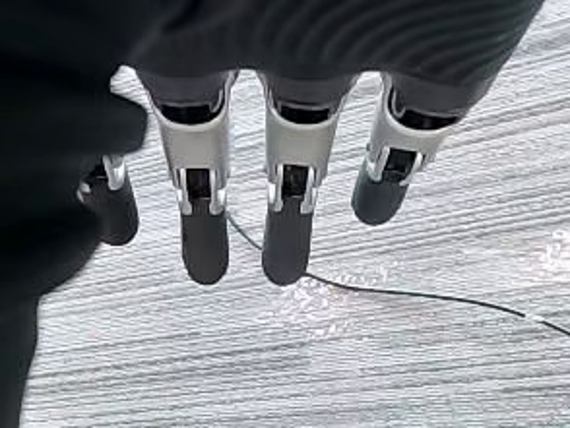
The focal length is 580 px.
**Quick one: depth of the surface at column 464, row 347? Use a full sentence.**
The distance from the camera to the surface at column 464, row 347 is 552 mm.

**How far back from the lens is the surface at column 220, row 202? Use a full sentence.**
Relative to the camera, the surface at column 220, row 202 sits at a depth of 152 mm.

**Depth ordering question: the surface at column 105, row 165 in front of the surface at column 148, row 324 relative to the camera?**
yes

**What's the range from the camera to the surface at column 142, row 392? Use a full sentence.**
The scene depth at the surface at column 142, row 392 is 644 mm.

